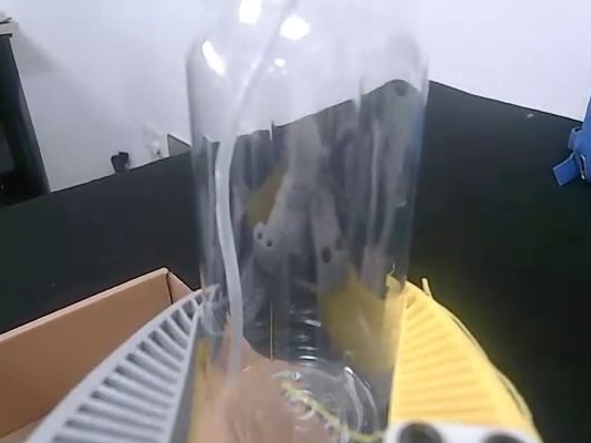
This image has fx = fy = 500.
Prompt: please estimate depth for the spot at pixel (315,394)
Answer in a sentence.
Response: It's 10.5 cm away.

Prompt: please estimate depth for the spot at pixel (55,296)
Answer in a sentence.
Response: It's 32.3 cm away.

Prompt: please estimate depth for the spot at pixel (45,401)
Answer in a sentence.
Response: It's 25.3 cm away.

